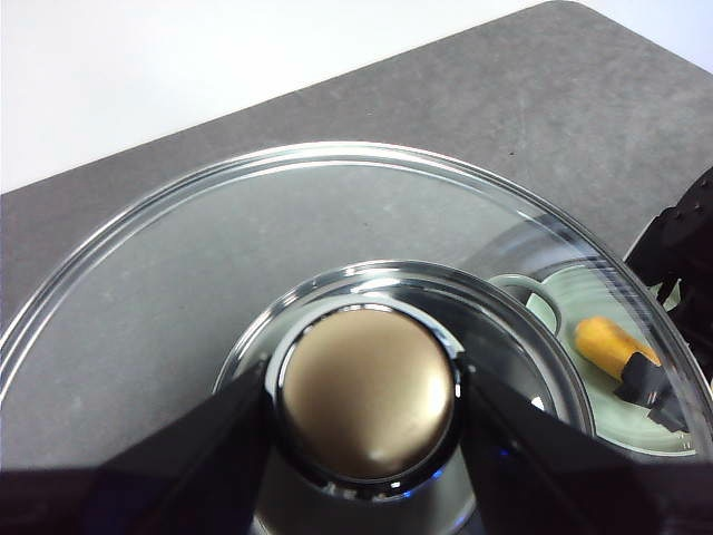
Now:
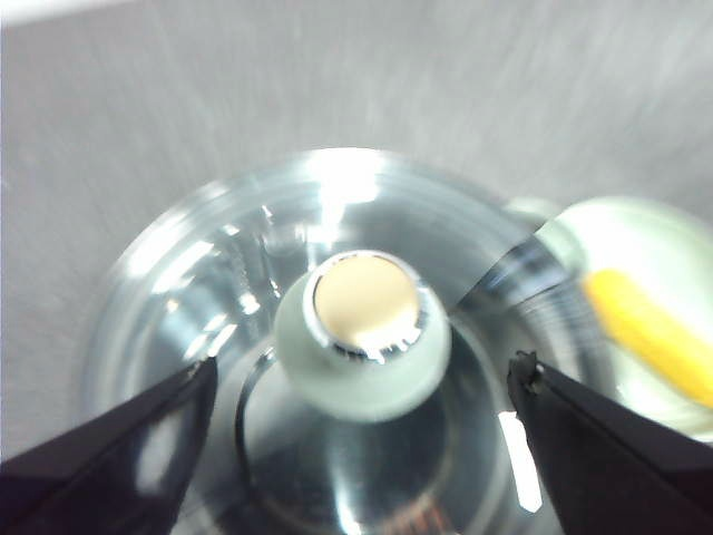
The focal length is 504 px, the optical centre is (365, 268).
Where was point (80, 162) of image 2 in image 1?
[165, 273]
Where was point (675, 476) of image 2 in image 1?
on the gripper
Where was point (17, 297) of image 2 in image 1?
[129, 385]
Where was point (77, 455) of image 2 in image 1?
on the gripper
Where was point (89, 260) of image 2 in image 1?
[181, 350]
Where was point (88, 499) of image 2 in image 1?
on the gripper
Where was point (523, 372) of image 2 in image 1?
on the gripper
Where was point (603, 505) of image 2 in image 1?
on the gripper
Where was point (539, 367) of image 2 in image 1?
on the gripper
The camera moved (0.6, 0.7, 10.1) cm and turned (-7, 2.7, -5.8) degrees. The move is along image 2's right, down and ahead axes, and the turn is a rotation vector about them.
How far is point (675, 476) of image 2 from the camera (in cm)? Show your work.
In image 1: it moves with the camera, so can't triangulate
Depth by eye ≈ 7.5 cm
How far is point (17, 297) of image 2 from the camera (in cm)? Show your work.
In image 1: (129, 385)
Lens distortion: small
With the camera's turn undone = (129, 385) rotated by (7, -2.7, 5.8) degrees = (96, 298)
Shift in x = 96 − 17 = 79 px
Pixels from centre = 96 − 365 = -269 px
Depth = (focal length × move right − pixels from centre × move ahead) / shift = (504 × 0.6 − (-269) × 10.1) / 79 = (302.4 − (-2716.9)) / 79 = 3019.3 / 79 = 38.2 cm
